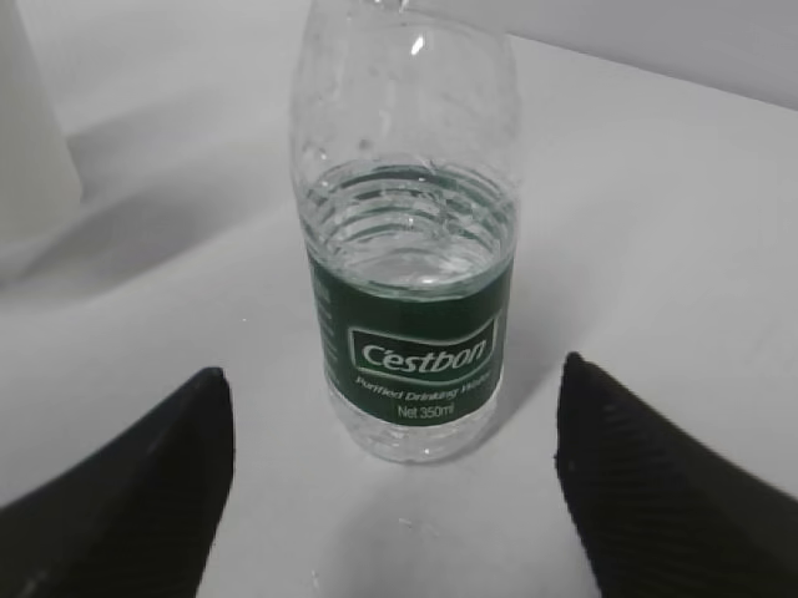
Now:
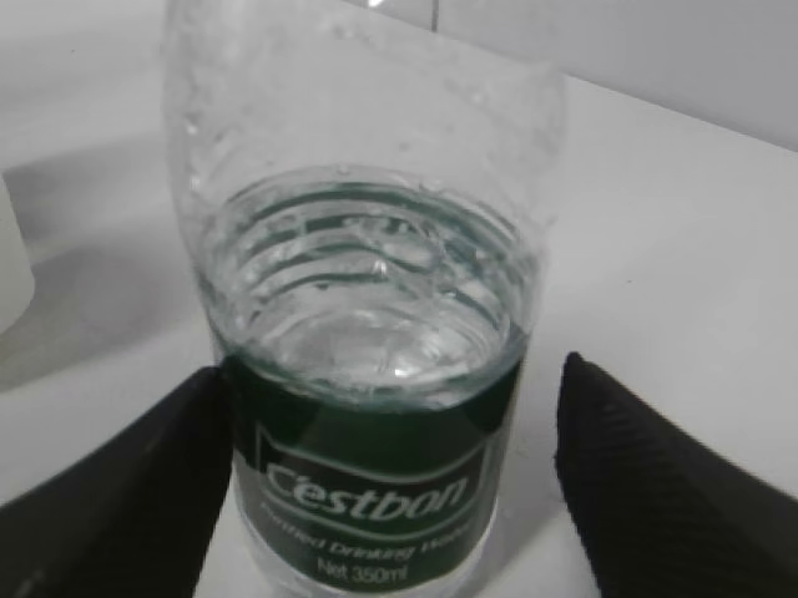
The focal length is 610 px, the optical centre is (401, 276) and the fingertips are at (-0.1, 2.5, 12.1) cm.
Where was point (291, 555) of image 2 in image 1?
[379, 408]
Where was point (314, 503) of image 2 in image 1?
[396, 367]
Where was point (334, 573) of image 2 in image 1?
[409, 415]
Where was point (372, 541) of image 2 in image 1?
[431, 387]
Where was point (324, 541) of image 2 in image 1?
[402, 393]
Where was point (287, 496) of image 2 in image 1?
[378, 365]
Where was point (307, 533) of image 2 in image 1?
[391, 390]
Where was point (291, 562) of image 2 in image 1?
[378, 413]
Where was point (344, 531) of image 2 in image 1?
[415, 383]
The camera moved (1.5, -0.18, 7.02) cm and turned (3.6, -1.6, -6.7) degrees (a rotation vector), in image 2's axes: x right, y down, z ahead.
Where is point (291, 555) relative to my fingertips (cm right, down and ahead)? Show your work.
Same point in image 1: (379, 408)
Lens distortion: small
Corrected for the turn = (379, 408) rotated by (-3.6, 1.6, 6.7) degrees = (378, 446)
Disparity in y = 446 - 555 = -109 px
Pixels from centre = 446 - 276 = 170 px
Depth = (focal length * move down - pixels from centre * move ahead) / disparity = (610 * (-0.18) - 170 * 7.02) / (-109) = (-109.8 - 1193.4) / (-109) = -1303.2 / (-109) = 12.0 cm
Right of the camera = (x - centre x) * depth / focal length = (291 - 401) * 12.0 / 610 = -2.2 cm
Down from the camera = (y - centre y) * depth / focal length = (555 - 276) * 12.0 / 610 = 5.5 cm
From the fingertips = (right, down, depth) - fingertips = (-2.2, 5.5, 12.0) - (-0.1, 2.5, 12.1) = (-2.1, 3.0, -0.1) cm
Would closing now pinch that exact spot? no
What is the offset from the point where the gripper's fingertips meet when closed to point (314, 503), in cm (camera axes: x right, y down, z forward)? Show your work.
Same point in image 1: (396, 367)
Lens distortion: small
Corrected for the turn = (396, 367) rotated by (-3.6, 1.6, 6.7) degrees = (400, 406)
Disparity in y = 406 - 503 = -97 px
Pixels from centre = 406 - 276 = 130 px
Depth = (focal length * move down - pixels from centre * move ahead) / disparity = (610 * (-0.18) - 130 * 7.02) / (-97) = (-109.8 - 912.6) / (-97) = -1022.4 / (-97) = 10.5 cm
Right of the camera = (x - centre x) * depth / focal length = (314 - 401) * 10.5 / 610 = -1.5 cm
Down from the camera = (y - centre y) * depth / focal length = (503 - 276) * 10.5 / 610 = 3.9 cm
From the fingertips = (right, down, depth) - fingertips = (-1.5, 3.9, 10.5) - (-0.1, 2.5, 12.1) = (-1.4, 1.4, -1.6) cm
Would closing now pinch that exact spot? yes
